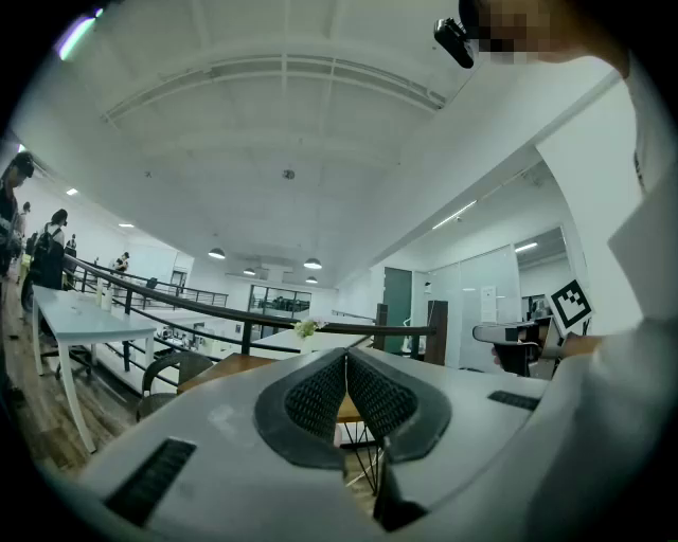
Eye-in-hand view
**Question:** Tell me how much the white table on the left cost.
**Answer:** I can't tell the table's price from the photo.

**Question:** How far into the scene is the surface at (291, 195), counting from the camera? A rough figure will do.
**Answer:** 11 ft

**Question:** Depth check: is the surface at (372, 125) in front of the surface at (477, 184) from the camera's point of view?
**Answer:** no

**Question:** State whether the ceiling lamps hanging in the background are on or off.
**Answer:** The hanging ceiling lamps are on.

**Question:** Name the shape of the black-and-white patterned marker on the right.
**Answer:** Square, tilted on its corner

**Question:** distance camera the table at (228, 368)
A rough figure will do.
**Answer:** 2 ft

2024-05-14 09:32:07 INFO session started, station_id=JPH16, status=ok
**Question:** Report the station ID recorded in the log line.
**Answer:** The station ID is JPH16.

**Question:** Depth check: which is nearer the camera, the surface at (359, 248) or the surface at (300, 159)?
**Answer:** the surface at (300, 159)

